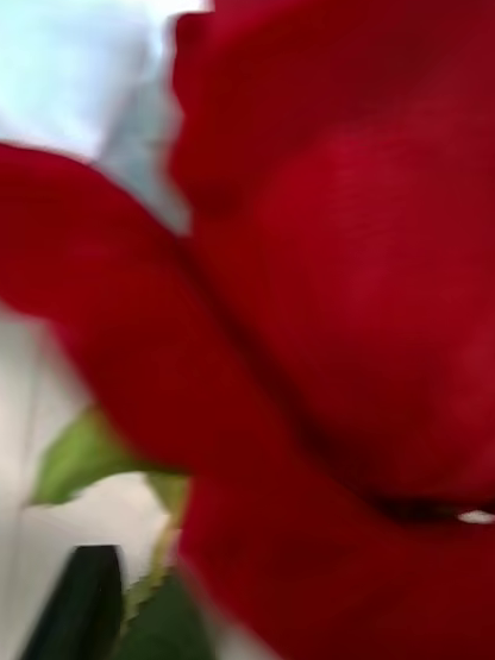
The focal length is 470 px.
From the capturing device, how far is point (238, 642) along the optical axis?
0.377 ft

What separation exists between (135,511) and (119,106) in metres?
0.10

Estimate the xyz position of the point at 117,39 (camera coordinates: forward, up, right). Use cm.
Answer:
(10.1, 6.5, -2.9)

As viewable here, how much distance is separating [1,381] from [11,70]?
80mm

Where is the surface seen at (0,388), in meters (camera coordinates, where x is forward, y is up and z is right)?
(0.126, -0.016, -0.068)

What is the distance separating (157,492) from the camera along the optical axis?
0.12 meters

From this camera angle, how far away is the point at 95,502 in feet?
0.40

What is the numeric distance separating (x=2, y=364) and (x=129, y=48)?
8.6 cm

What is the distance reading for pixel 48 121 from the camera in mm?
109

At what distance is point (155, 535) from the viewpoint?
0.12 metres

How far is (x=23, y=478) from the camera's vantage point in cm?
12.9

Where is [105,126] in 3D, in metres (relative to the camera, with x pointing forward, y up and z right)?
(0.105, 0.047, -0.033)

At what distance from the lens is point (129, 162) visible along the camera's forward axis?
10.7cm

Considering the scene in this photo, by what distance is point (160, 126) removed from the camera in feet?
0.34

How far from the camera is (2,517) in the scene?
0.13 m
